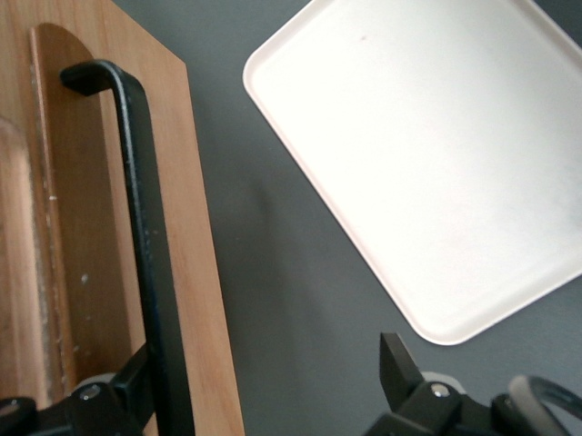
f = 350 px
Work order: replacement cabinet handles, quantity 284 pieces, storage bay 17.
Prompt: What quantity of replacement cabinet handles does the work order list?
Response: 284 pieces

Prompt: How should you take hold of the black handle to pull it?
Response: Grip firmly around the bar and pull steadily.

Prompt: Work out whether the spot at pixel <85, 275> or the spot at pixel <261, 360> is the more distant one.
Response: the spot at pixel <261, 360>

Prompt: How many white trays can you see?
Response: Just one.

Prompt: Let me know the depth of the spot at pixel <159, 373>.
Response: 12.1 centimeters

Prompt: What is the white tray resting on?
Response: The white tray is on a plain grey surface.

Prompt: Tell me which of the spot at pixel <47, 103> and the spot at pixel <335, 283> is more distant from the lens.
Response: the spot at pixel <335, 283>

Prompt: At what distance from the camera does the black drawer handle at <146, 255> appear?
Response: 12.8 centimeters

